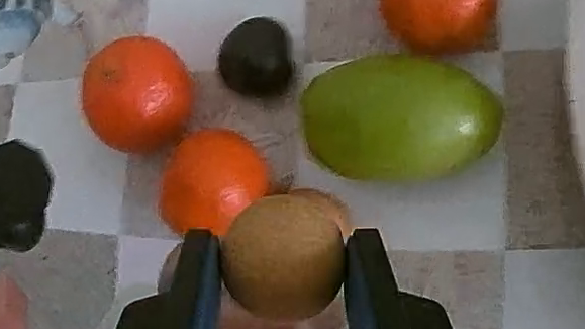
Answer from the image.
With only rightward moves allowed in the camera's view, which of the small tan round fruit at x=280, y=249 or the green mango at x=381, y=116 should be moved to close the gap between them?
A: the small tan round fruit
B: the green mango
A
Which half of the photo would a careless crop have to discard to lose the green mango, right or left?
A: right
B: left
A
